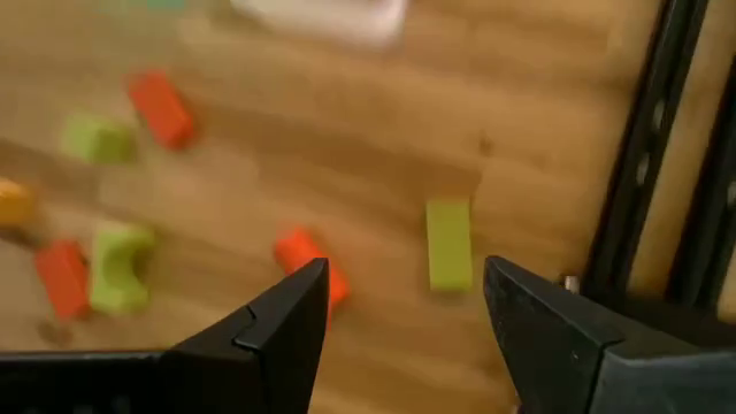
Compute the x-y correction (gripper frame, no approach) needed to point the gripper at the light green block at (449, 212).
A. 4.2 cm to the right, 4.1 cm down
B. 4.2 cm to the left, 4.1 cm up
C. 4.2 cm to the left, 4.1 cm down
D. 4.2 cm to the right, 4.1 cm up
A
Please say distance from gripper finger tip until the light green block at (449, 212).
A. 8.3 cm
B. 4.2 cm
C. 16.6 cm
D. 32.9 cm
C
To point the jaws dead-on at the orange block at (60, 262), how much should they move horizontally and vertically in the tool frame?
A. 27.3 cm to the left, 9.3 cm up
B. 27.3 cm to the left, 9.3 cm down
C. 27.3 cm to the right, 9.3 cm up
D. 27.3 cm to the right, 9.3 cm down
B
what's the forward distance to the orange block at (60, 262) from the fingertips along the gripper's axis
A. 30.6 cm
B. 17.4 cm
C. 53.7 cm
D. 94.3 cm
B
